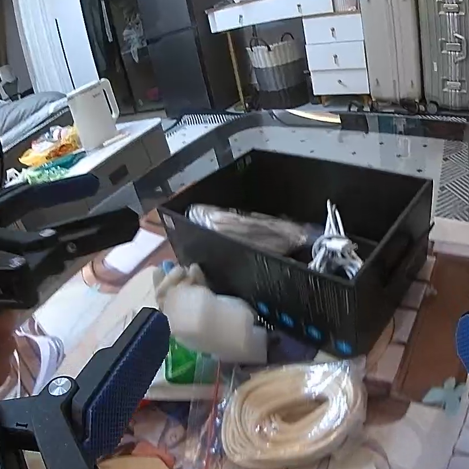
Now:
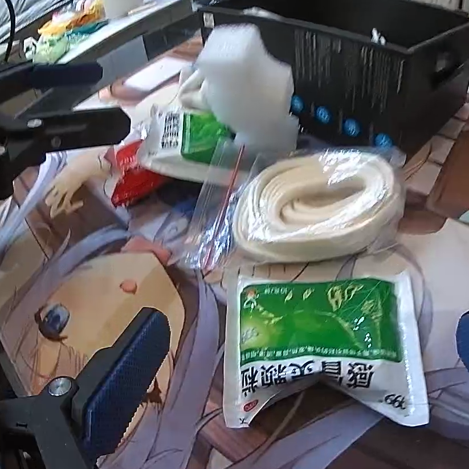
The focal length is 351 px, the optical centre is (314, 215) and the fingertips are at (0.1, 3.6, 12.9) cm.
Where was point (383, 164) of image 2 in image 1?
[343, 378]
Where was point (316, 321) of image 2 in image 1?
out of view
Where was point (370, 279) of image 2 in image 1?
out of view
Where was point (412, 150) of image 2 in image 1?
[374, 338]
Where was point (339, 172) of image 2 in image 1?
[306, 388]
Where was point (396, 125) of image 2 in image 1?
[353, 328]
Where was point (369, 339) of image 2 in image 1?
out of view
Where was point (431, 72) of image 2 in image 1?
[380, 272]
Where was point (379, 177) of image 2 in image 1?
[340, 393]
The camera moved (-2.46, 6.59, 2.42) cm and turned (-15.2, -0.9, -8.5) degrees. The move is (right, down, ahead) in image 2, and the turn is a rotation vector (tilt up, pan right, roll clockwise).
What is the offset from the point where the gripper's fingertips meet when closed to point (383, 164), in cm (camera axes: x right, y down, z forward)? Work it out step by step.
In image 1: (343, 378)
Lens distortion: too large to triangulate
Depth ≈ 16.9 cm
Right of the camera = (x - centre x) · depth / focal length = (383 - 314) · 16.9 / 351 = 3.3 cm
Down from the camera = (y - centre y) · depth / focal length = (164 - 215) · 16.9 / 351 = -2.5 cm
From the fingertips = (right, down, depth) - fingertips = (3.3, -2.5, 16.9) - (0.1, 3.6, 12.9) = (3.2, -6.1, 4.0) cm
Is that point where the fingertips would close? no
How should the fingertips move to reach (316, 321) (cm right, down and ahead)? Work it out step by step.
In image 1: out of view, so can't triangulate
Depth ≈ 13.1 cm
Right of the camera = (x - centre x) · depth / focal length = (316 - 314) · 13.1 / 351 = 0.1 cm
Down from the camera = (y - centre y) · depth / focal length = (321 - 215) · 13.1 / 351 = 4.0 cm
From the fingertips = (right, down, depth) - fingertips = (0.1, 4.0, 13.1) - (0.1, 3.6, 12.9) = (0.0, 0.4, 0.2) cm
Is that point where the fingertips would close? yes
